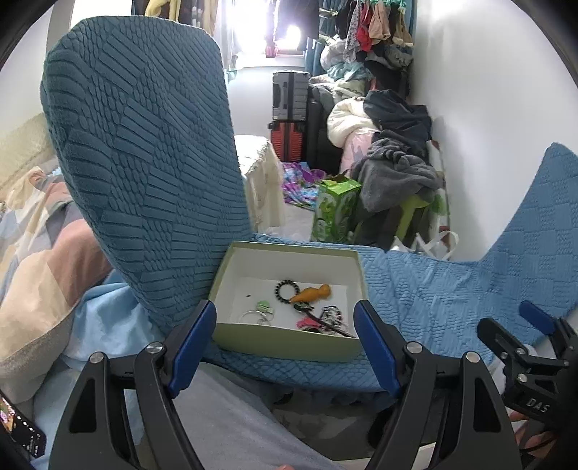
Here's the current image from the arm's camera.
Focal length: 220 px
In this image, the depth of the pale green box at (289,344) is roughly 0.31 meters.
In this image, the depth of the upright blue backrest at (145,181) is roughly 0.20 meters.
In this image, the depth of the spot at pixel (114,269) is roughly 0.23 meters.
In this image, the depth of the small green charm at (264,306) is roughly 0.43 meters.
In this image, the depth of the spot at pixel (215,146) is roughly 0.35 meters.
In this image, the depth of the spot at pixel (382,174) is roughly 0.81 meters.
